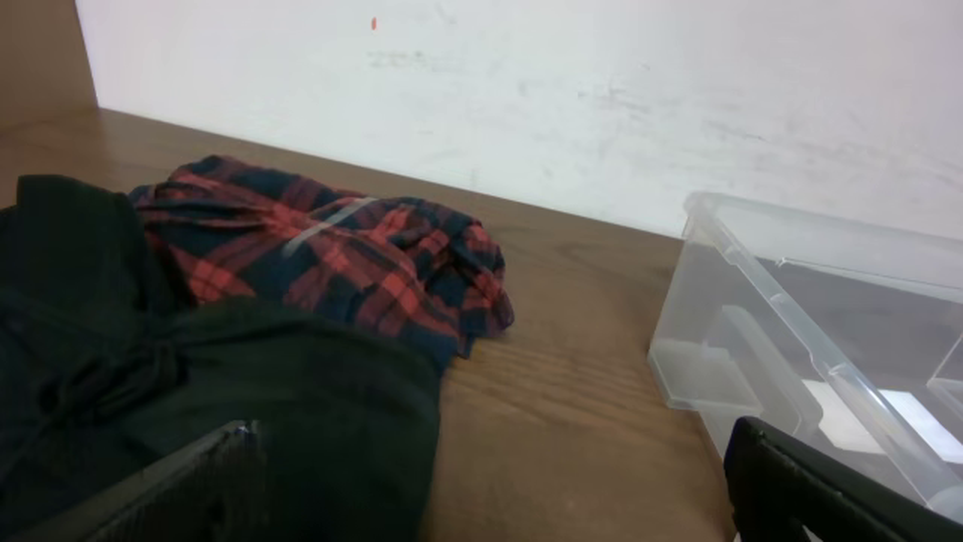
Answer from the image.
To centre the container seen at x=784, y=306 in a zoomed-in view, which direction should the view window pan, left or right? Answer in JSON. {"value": "right"}
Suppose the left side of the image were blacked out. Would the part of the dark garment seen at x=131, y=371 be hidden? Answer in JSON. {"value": "yes"}
